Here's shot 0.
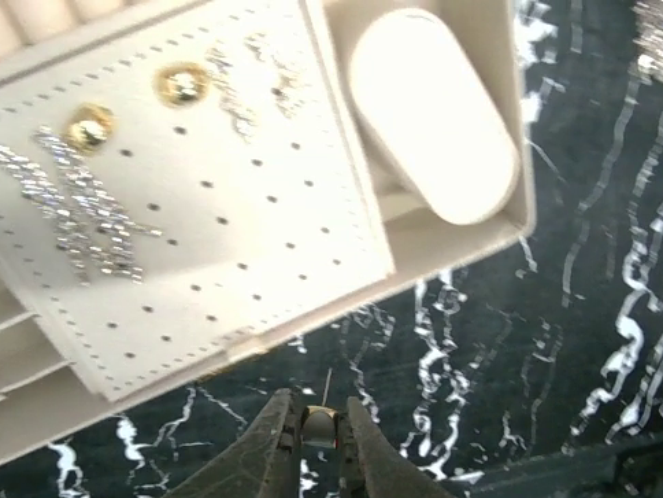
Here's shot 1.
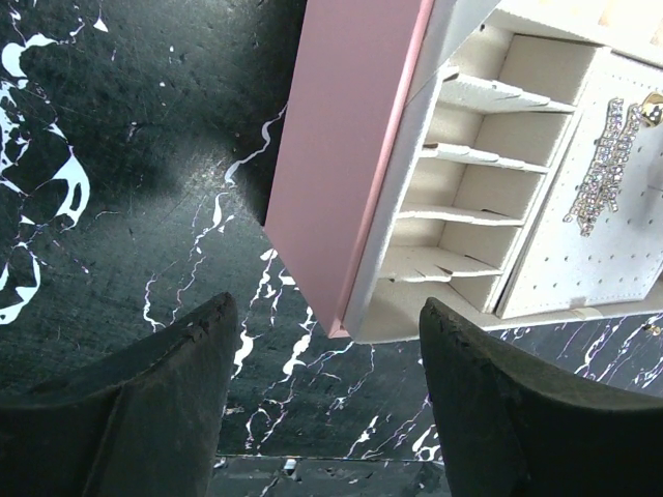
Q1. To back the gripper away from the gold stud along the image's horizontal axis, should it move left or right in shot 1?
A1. Left.

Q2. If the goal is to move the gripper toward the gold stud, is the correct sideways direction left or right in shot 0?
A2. Left.

